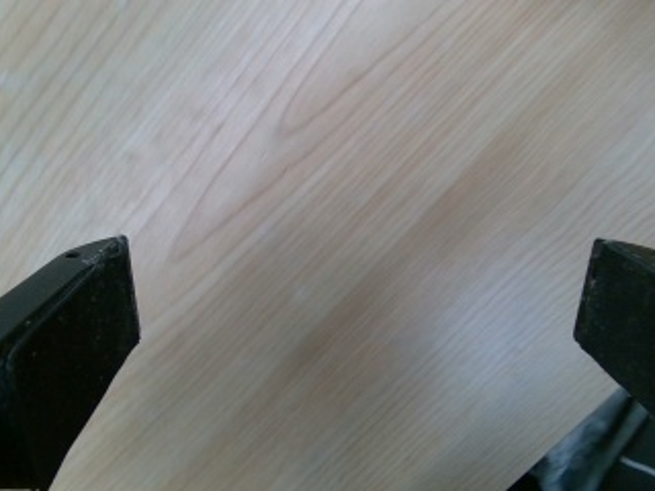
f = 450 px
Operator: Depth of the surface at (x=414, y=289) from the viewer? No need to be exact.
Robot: 135 mm
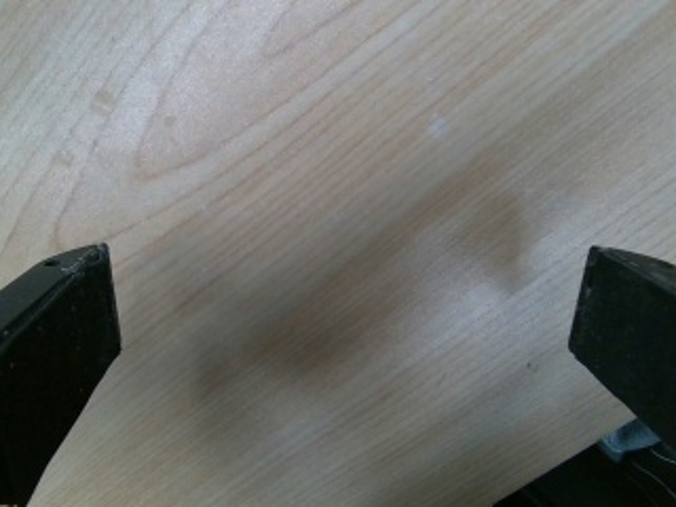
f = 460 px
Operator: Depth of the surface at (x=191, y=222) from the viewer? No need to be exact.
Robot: 108 mm
